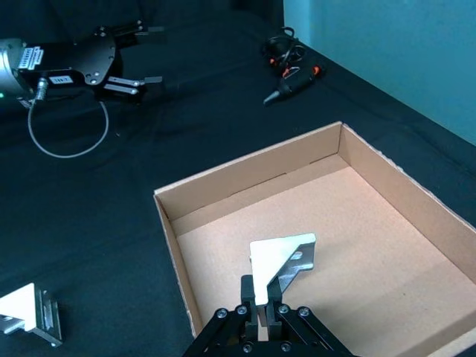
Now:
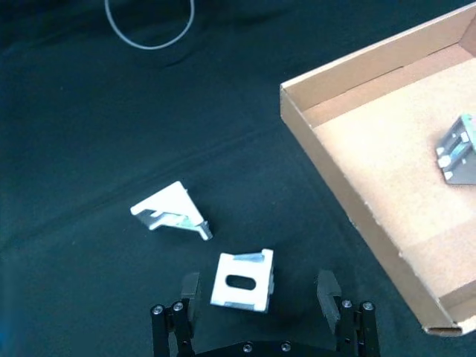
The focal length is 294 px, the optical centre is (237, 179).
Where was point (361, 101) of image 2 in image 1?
[242, 205]
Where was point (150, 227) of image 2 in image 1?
[5, 332]
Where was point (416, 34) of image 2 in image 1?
[285, 147]
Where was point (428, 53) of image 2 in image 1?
[309, 161]
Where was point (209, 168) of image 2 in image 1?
[87, 268]
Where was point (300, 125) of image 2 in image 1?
[166, 228]
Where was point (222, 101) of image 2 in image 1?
[121, 203]
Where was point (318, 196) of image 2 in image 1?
[176, 301]
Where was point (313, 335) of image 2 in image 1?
out of view
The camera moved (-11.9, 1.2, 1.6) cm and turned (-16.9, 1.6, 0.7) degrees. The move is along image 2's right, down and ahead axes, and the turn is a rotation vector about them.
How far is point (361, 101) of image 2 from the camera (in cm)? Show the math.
Match in image 1: (242, 205)
Lens distortion: small
Without the rotation = (242, 205) rotated by (16.9, -1.6, -0.7) degrees = (234, 117)
Shift in x = 234 - 361 = -127 px
Pixels from centre = 234 - 237 = -3 px
Depth = (focal length * move right - pixels from centre * move ahead) / shift = (294 * (-11.9) - (-3) * 1.6) / (-127) = (-3498.6 - (-4.8)) / (-127) = -3493.8 / (-127) = 27.5 cm
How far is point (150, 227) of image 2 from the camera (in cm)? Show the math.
Match in image 1: (5, 332)
Lens distortion: small
Without the rotation = (5, 332) rotated by (16.9, -1.6, -0.7) degrees = (17, 239)
Shift in x = 17 - 150 = -133 px
Pixels from centre = 17 - 237 = -220 px
Depth = (focal length * move right - pixels from centre * move ahead) / shift = (294 * (-11.9) - (-220) * 1.6) / (-133) = (-3498.6 - (-352)) / (-133) = -3146.6 / (-133) = 23.7 cm
